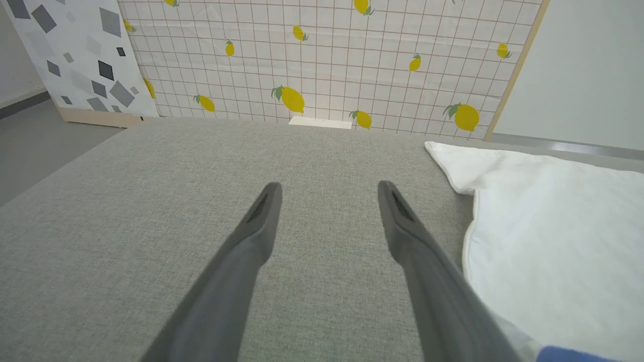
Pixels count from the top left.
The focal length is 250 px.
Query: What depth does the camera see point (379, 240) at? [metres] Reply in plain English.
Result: Looking through the camera, point (379, 240) is about 0.193 metres away.
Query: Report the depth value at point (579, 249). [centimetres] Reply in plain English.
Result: The z-distance from the camera to point (579, 249) is 19.0 centimetres.
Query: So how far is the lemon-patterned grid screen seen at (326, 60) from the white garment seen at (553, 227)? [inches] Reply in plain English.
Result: In the real scene, the lemon-patterned grid screen seen at (326, 60) and the white garment seen at (553, 227) are separated by 29.2 inches, point to point.
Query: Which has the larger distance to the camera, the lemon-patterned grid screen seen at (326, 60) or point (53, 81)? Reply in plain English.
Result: Between the lemon-patterned grid screen seen at (326, 60) and point (53, 81), the more distant from the lens is point (53, 81).
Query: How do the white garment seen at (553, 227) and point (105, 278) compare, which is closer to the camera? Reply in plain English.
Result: Of the white garment seen at (553, 227) and point (105, 278), the camera is closer to point (105, 278).
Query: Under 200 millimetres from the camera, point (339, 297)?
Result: Yes.
